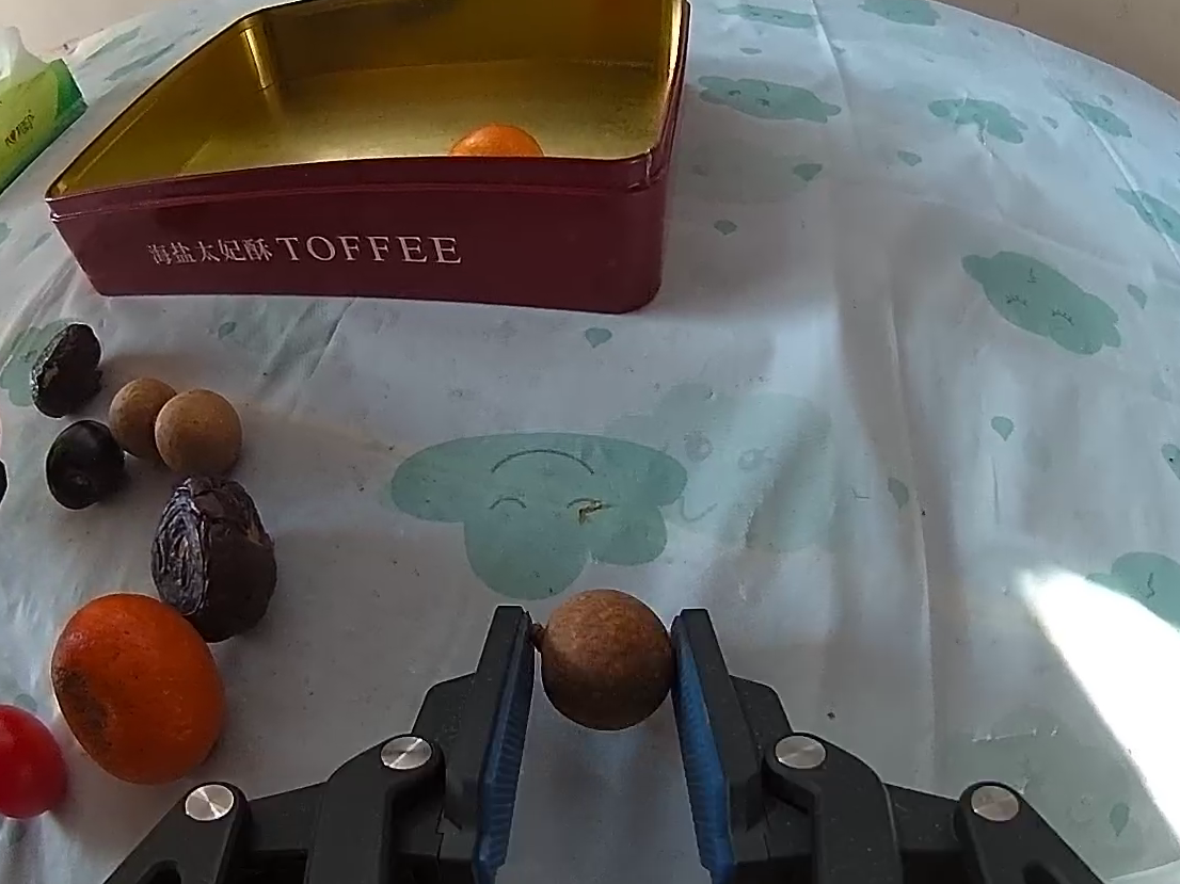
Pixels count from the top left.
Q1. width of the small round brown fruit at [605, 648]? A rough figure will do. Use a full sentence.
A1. The span of the small round brown fruit at [605, 648] from edge to edge is 0.02 m.

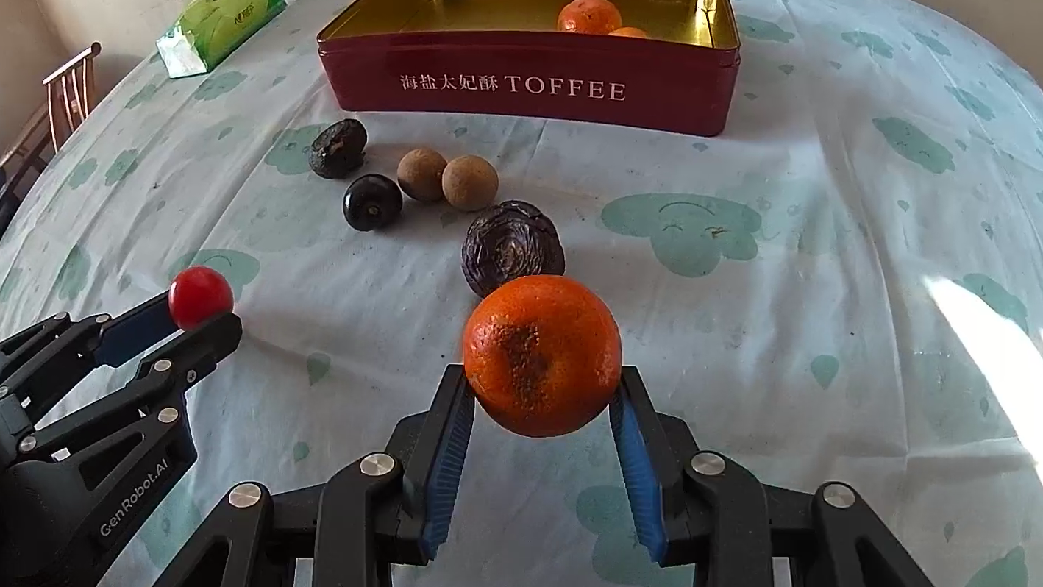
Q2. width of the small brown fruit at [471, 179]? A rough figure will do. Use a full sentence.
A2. The span of the small brown fruit at [471, 179] from edge to edge is 0.02 m.

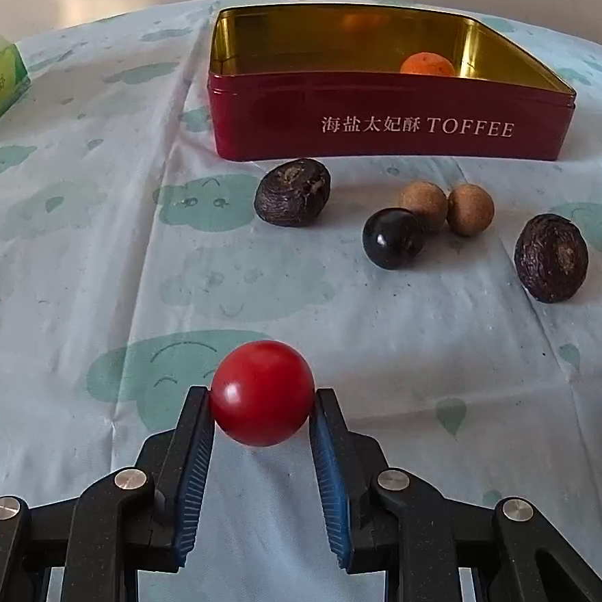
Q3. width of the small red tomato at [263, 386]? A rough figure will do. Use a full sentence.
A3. The span of the small red tomato at [263, 386] from edge to edge is 0.03 m.

